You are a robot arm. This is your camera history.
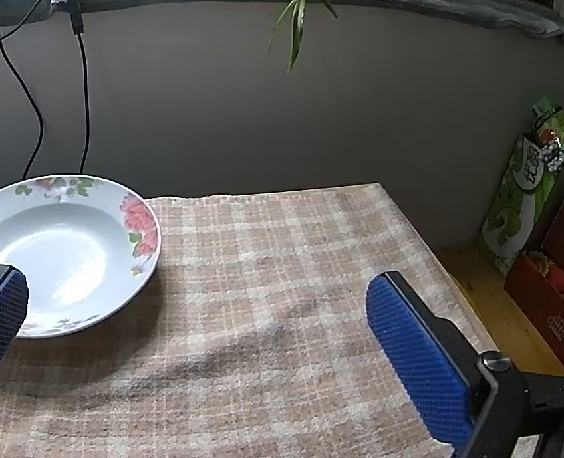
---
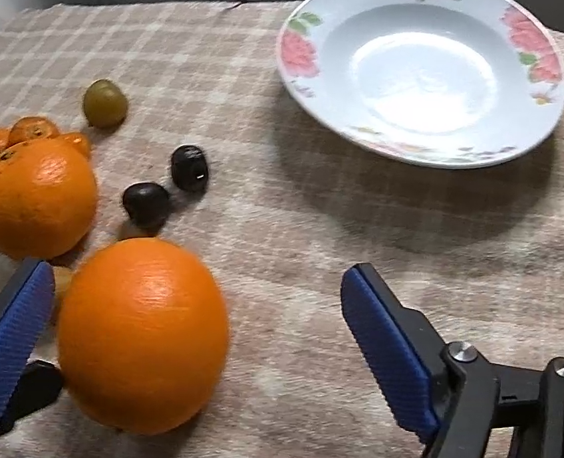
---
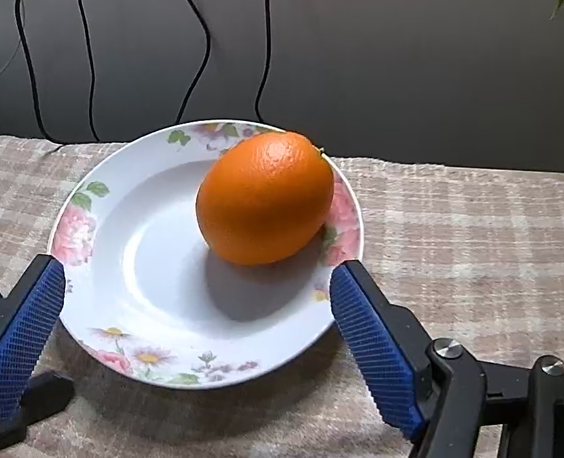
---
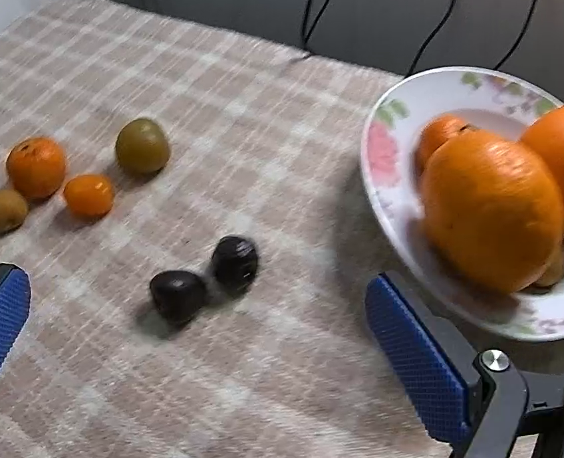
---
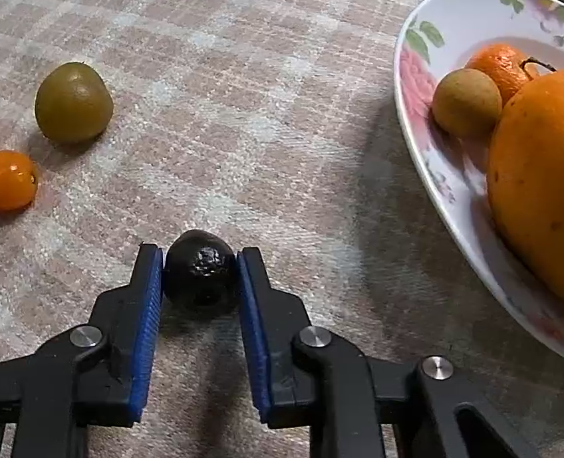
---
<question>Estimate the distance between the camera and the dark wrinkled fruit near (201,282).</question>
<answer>It's roughly 4.5 inches from the lens.</answer>
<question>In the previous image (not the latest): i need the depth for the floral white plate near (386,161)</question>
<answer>Roughly 8.1 inches.</answer>
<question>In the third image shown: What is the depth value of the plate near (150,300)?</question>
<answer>The depth is 8.7 inches.</answer>
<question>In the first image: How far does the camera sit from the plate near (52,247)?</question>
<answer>Roughly 11.7 inches.</answer>
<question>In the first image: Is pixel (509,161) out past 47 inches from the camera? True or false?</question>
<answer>False.</answer>
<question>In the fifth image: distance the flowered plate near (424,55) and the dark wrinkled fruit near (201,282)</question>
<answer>Just about 4.6 inches.</answer>
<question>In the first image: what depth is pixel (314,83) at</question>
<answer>About 19.1 inches.</answer>
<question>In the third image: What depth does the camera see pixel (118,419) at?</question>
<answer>I'd estimate 7.3 inches.</answer>
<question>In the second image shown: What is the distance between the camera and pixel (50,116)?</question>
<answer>Pixel (50,116) sits about 10.7 inches away.</answer>
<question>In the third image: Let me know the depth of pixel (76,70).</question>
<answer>Estimated at 16.3 inches.</answer>
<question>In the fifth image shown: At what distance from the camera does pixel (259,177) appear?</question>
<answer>About 5.9 inches.</answer>
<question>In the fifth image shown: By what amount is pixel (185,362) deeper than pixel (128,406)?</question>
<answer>2.2 inches more distance.</answer>
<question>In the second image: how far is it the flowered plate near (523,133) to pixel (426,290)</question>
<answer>Approximately 3.5 inches.</answer>
